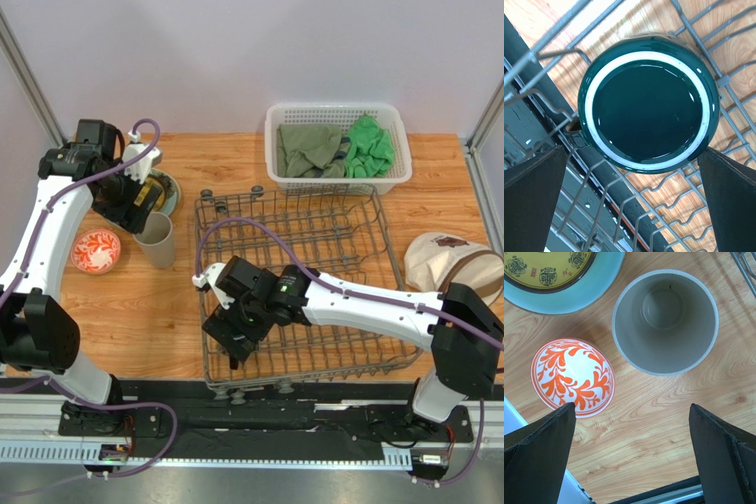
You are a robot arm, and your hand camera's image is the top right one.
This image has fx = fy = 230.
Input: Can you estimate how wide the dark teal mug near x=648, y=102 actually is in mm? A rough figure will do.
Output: To grasp the dark teal mug near x=648, y=102, the gripper must open about 80 mm.
